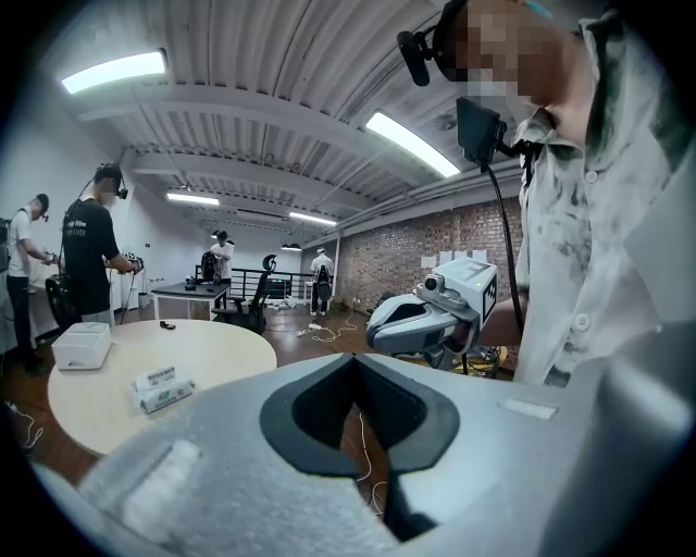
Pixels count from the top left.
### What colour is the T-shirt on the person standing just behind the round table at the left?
The T-shirt is black.

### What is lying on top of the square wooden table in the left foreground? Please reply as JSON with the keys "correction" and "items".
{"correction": "The table in the left foreground is round, not square.", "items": ["a white box-like object", "white packets with green markings", "a small dark object"]}

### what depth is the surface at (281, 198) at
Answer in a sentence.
The surface at (281, 198) sits about 372 centimetres away.

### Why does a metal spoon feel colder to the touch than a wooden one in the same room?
Metal conducts heat away from your hand faster than wood does, so it feels colder even at the same temperature.

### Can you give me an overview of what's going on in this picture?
Several people are standing around a large indoor room with a corrugated ceiling and long bright lights, and some of them wear gear on their heads. Close to the camera, someone in a pale patterned shirt is holding a white and grey gripper-like device. There are tables, an office chair and loose cables on the dark floor.

